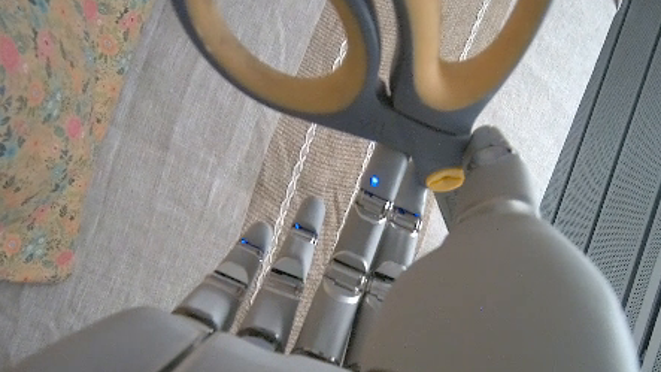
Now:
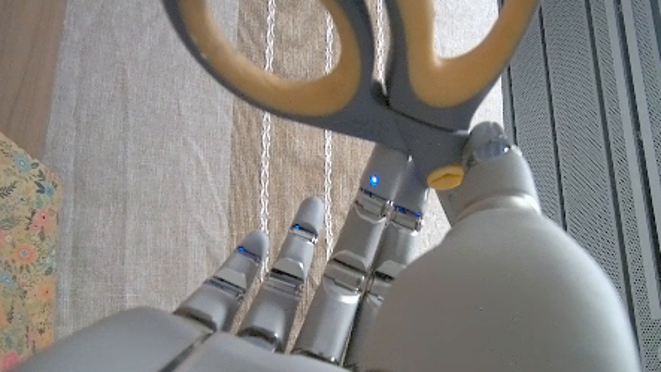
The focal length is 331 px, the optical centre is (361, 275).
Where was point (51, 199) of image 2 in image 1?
[143, 6]
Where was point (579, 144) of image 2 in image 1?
[628, 200]
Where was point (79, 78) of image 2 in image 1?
out of view
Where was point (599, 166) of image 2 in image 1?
[636, 229]
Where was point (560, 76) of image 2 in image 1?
[641, 127]
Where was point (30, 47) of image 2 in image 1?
out of view
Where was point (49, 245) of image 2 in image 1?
[128, 48]
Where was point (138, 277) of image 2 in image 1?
[190, 116]
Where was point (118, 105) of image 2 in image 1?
out of view
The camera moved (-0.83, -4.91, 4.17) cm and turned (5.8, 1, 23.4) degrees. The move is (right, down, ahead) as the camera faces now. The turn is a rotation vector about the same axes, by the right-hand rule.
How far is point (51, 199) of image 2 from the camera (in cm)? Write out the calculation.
Same point in image 1: (143, 6)
Lens distortion: small, but non-square pixels can throw off triangulation
Depth by eye ≈ 38.2 cm
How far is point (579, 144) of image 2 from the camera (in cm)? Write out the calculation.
Same point in image 1: (628, 200)
Lens distortion: small, but non-square pixels can throw off triangulation
Depth by eye ≈ 129.2 cm
